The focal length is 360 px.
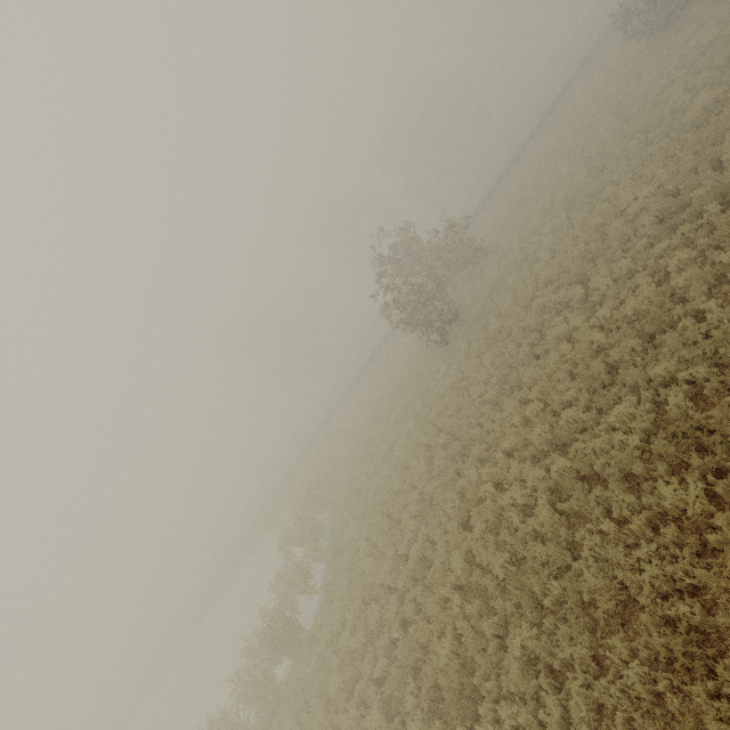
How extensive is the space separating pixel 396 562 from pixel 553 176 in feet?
76.6

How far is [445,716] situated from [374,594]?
564 cm

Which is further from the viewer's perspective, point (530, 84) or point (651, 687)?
point (530, 84)

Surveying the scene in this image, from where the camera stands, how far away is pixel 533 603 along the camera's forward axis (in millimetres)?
7793

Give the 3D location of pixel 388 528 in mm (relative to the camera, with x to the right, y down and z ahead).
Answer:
(947, 6632, 14789)

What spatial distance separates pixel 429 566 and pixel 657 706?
6874 millimetres

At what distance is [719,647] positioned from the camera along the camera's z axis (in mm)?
5246

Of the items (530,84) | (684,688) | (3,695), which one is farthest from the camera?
(3,695)

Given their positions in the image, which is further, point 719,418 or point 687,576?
point 719,418

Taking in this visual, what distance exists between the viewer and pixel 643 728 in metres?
5.11

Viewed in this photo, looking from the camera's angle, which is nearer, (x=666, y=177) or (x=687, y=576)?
(x=687, y=576)

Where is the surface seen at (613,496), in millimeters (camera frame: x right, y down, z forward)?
(5135, 2727, 7555)

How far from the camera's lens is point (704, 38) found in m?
15.6

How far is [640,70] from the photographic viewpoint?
65.9ft

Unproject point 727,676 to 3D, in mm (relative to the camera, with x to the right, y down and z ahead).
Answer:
(4651, 4006, 4688)

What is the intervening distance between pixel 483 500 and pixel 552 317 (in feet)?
23.9

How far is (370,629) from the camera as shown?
1166cm

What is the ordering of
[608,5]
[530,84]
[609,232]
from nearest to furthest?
[609,232]
[608,5]
[530,84]

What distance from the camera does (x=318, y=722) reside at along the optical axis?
38.3 feet

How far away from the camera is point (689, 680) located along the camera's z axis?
17.4 feet
